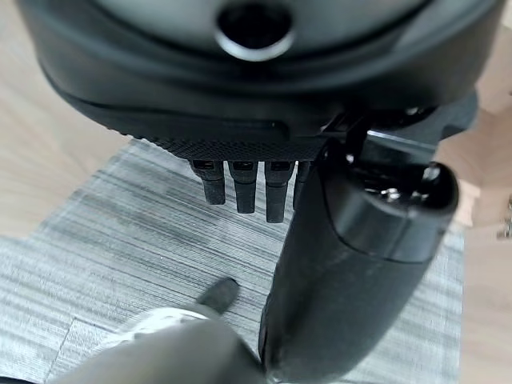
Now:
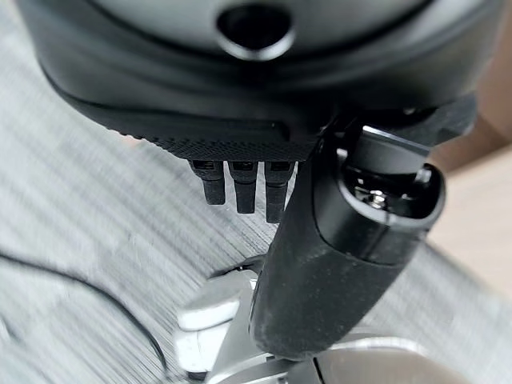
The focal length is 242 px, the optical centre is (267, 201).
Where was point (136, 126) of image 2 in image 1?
on the gripper
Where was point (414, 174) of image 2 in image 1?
on the gripper
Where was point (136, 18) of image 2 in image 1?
on the gripper
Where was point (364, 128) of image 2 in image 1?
moved
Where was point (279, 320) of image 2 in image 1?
on the gripper
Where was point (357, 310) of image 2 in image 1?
on the gripper
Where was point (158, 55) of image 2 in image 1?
on the gripper
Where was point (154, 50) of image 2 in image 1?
on the gripper
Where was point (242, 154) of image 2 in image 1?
on the gripper
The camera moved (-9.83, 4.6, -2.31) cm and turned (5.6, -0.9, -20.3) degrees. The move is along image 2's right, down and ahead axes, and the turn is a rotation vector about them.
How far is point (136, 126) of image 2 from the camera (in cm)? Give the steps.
Same point in image 1: it moves with the camera, so can't triangulate
Estimated depth ≈ 6.3 cm
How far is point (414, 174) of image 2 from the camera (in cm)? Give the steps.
Same point in image 1: it moves with the camera, so can't triangulate
Estimated depth ≈ 5.4 cm
